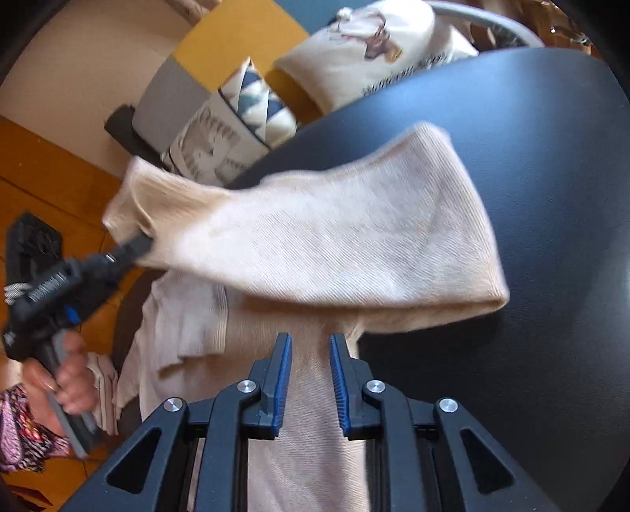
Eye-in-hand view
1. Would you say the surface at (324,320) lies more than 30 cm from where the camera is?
no
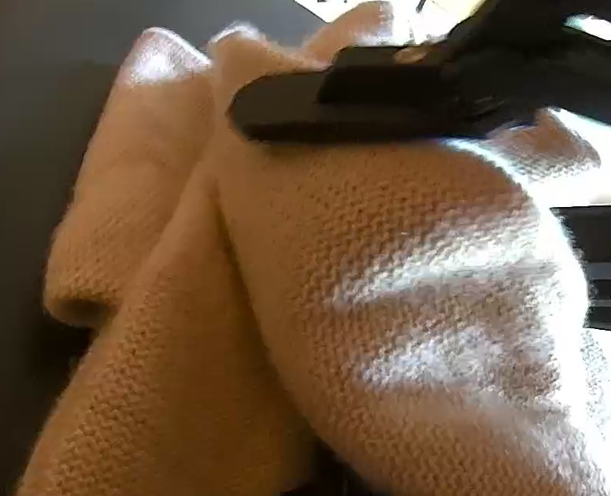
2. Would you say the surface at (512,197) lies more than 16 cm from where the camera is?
no
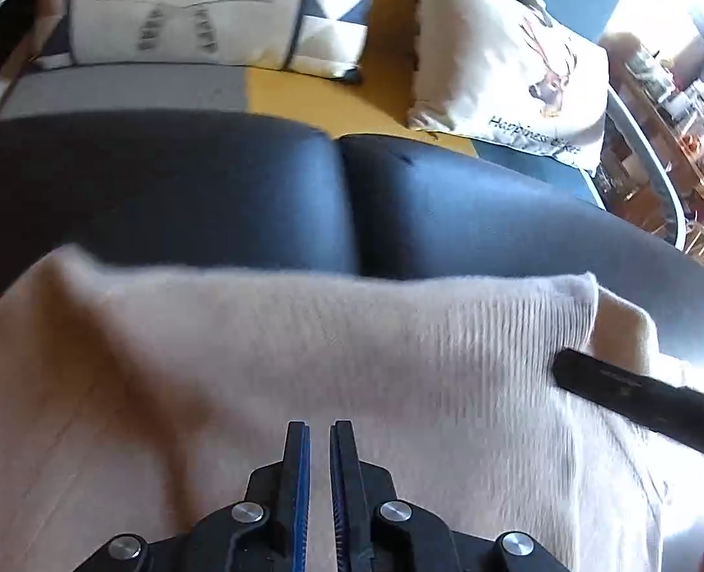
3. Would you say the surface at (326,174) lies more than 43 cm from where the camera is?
no
